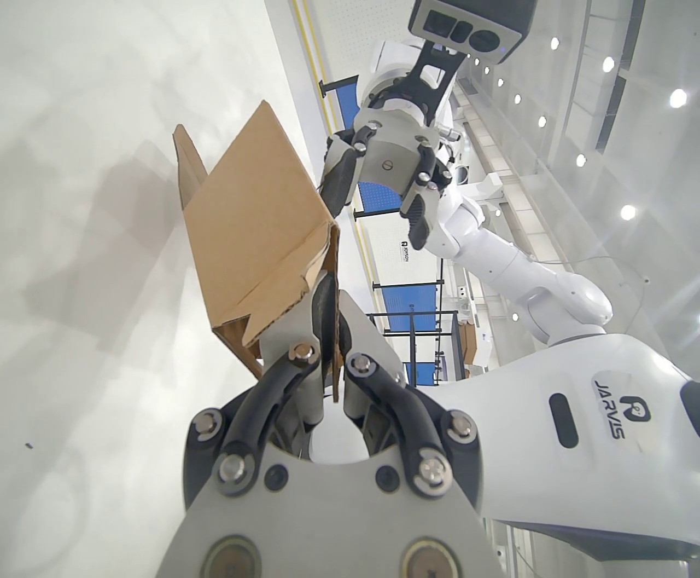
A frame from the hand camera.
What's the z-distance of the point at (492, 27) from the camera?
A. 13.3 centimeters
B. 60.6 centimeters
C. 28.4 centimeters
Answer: A
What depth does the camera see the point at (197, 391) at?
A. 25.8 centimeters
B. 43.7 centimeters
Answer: A
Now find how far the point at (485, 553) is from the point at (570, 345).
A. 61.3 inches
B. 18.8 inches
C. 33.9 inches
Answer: B
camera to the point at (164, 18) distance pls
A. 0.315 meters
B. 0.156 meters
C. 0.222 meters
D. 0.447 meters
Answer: C
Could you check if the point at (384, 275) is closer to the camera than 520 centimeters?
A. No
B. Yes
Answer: B
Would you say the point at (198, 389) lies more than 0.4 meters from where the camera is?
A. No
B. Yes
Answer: A
